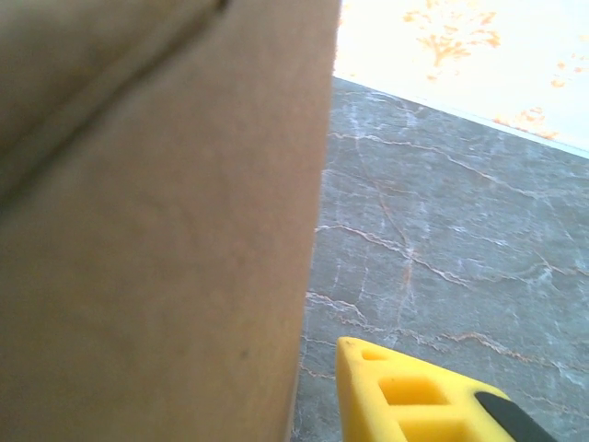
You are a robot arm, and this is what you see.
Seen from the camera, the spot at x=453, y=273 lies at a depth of 17.8 cm.
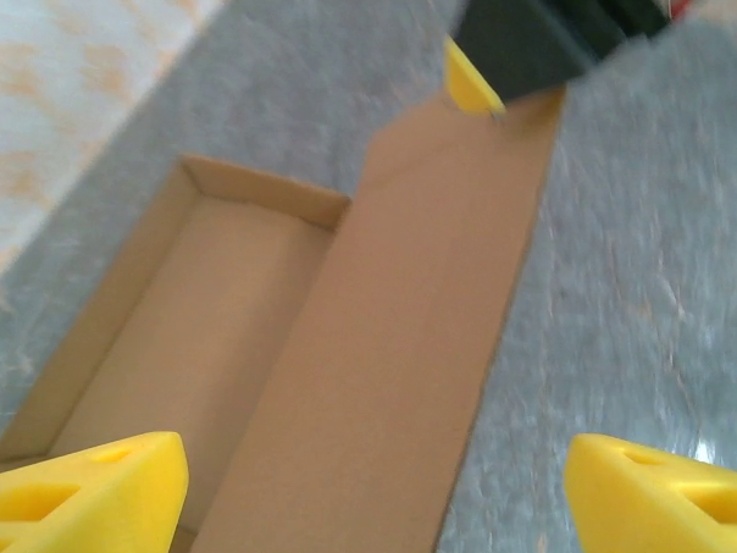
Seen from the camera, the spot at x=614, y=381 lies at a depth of 35.5 cm.
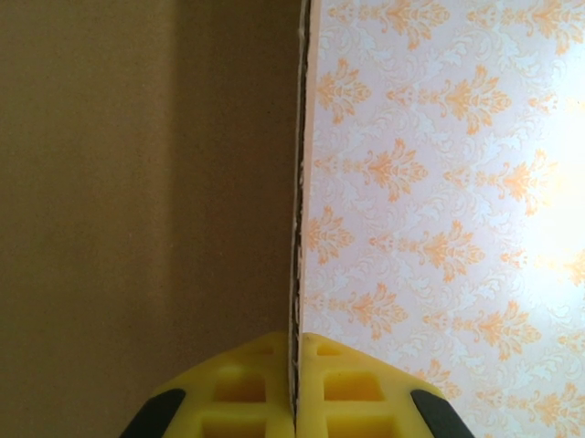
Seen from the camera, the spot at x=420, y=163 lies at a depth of 33.9 cm.
